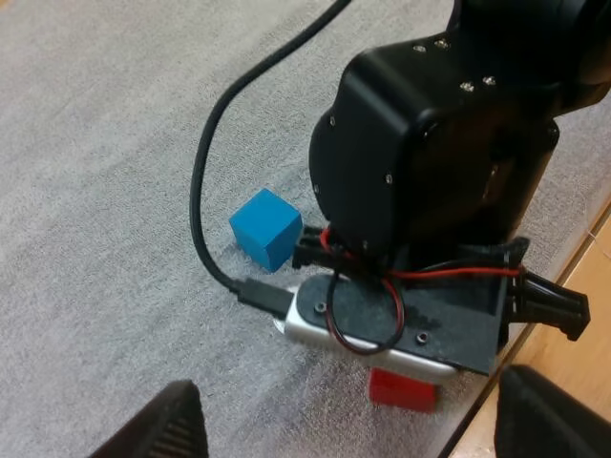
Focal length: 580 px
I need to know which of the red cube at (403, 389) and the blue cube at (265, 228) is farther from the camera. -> The blue cube is further away.
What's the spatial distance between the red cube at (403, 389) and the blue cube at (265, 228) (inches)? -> That's roughly 5.9 in.
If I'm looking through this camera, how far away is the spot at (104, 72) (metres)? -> Its depth is about 0.590 m.
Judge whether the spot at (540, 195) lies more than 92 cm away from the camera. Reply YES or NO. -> NO
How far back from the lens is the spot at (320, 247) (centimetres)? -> It's about 26.2 cm away.
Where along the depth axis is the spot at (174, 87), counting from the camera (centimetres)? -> I'd estimate 56.9 cm.
